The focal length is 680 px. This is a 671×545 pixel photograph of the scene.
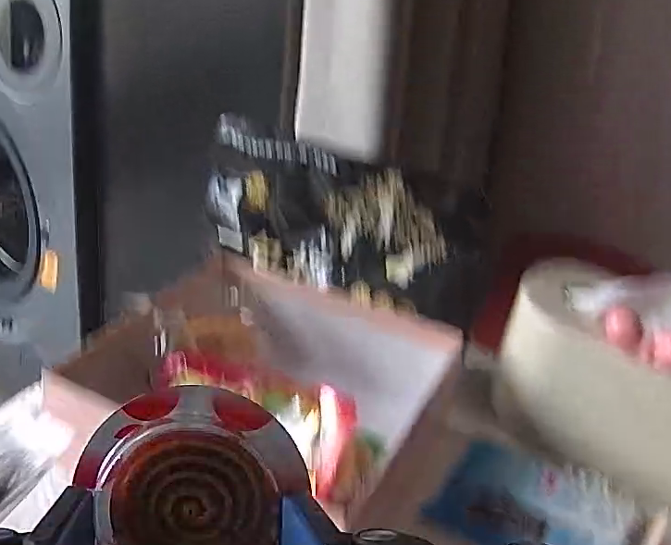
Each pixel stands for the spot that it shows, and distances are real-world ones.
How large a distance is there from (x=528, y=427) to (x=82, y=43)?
0.710 meters

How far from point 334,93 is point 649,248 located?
0.512m

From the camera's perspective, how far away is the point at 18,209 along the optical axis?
1.095 meters

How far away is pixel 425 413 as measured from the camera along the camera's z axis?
0.395m

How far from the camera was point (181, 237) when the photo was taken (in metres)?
0.856

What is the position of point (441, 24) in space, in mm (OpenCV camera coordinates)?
(113, -243, 652)

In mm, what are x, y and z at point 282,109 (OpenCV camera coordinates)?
(-47, -158, 658)

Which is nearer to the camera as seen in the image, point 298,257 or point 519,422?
point 519,422

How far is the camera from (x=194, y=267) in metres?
0.858

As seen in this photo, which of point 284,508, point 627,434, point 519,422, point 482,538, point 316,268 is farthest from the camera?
point 316,268

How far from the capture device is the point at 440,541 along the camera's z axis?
0.380m

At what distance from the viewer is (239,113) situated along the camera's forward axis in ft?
2.372

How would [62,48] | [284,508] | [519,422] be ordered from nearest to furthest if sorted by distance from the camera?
[284,508]
[519,422]
[62,48]

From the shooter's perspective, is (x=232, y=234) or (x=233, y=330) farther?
(x=232, y=234)

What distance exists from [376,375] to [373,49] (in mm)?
268

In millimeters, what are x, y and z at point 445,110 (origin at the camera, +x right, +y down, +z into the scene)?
(120, -169, 711)

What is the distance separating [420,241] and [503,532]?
21.6 cm

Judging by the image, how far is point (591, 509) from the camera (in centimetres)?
39.7

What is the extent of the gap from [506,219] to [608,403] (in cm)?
51.8

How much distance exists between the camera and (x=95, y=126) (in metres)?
0.888

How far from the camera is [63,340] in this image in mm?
1063

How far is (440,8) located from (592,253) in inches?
15.52

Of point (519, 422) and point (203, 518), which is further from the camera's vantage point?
point (519, 422)
